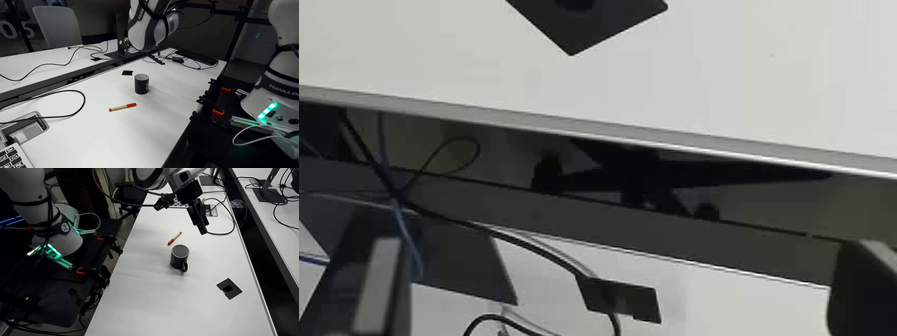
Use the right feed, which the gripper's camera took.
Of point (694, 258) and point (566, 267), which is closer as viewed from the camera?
point (694, 258)

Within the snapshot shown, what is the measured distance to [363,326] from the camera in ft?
0.389

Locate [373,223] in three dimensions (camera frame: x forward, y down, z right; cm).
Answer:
(73.6, 5.4, -21.9)

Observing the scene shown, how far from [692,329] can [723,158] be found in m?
0.299

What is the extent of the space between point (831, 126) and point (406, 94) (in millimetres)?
287

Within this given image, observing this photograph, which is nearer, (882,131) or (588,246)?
(882,131)

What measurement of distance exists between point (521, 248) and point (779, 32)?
36.1 cm

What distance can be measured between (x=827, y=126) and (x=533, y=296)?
414mm

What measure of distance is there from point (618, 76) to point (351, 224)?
15.15 inches

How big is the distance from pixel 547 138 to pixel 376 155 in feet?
0.595

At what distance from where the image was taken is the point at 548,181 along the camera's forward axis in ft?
2.070

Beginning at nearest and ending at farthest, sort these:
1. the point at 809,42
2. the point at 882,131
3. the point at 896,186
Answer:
1. the point at 809,42
2. the point at 882,131
3. the point at 896,186

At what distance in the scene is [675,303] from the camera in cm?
73.9

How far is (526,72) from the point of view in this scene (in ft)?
1.668

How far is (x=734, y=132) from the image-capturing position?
51.4cm

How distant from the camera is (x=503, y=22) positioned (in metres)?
0.473

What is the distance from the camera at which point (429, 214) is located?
0.703m

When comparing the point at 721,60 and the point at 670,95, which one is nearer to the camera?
the point at 721,60

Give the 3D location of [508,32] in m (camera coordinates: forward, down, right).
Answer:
(0.479, -0.084, -0.055)

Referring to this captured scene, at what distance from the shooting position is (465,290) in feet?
2.782

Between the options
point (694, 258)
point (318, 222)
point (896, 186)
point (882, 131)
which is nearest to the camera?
point (882, 131)

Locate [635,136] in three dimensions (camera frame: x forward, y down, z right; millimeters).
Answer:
(535, -22, 24)

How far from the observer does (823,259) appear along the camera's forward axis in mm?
628
